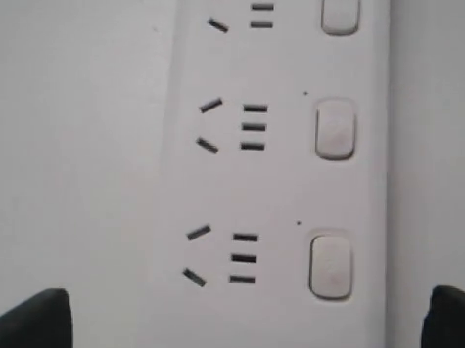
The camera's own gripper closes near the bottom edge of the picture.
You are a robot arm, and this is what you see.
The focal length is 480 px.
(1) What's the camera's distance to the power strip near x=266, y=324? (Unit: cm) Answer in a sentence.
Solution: I'd say 13.5 centimetres.
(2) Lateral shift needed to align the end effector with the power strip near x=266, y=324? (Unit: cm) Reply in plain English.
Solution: 0.4 centimetres to the right to line up with the power strip near x=266, y=324.
